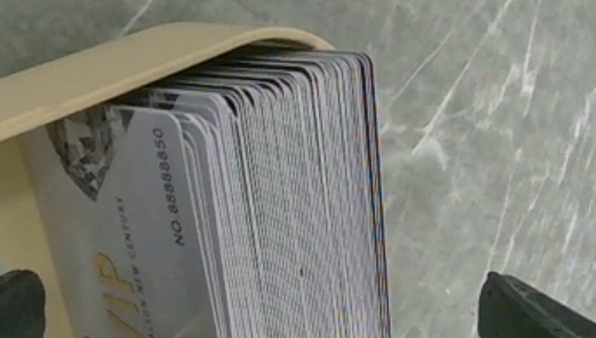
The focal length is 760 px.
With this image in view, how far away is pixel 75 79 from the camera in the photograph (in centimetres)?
15.3

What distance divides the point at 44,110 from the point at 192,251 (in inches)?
1.54

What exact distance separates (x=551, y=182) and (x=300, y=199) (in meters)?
0.240

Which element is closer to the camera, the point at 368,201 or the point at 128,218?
the point at 128,218

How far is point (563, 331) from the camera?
107 millimetres

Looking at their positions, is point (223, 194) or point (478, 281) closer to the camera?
point (223, 194)

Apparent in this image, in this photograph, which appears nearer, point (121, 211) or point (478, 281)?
point (121, 211)

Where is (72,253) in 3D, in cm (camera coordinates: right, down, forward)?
(-5.5, 2.0, 18.1)

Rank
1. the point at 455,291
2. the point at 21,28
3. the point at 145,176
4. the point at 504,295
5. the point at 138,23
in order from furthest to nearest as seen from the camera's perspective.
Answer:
the point at 455,291 → the point at 138,23 → the point at 21,28 → the point at 145,176 → the point at 504,295

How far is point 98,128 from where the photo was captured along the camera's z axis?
0.515 ft

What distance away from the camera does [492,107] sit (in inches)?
12.59

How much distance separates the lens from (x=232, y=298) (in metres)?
0.155

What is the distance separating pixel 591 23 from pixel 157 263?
0.925 feet

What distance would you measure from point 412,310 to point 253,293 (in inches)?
6.38

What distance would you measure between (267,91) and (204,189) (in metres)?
0.024

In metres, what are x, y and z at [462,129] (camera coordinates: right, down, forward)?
(0.067, -0.016, 0.308)

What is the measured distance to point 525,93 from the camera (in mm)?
336

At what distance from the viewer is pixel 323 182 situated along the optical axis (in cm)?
16.9

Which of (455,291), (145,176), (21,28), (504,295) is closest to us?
(504,295)

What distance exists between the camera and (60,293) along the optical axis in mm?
192

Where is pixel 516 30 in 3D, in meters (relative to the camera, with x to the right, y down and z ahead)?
(0.092, -0.058, 0.321)

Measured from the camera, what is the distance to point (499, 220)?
344 mm
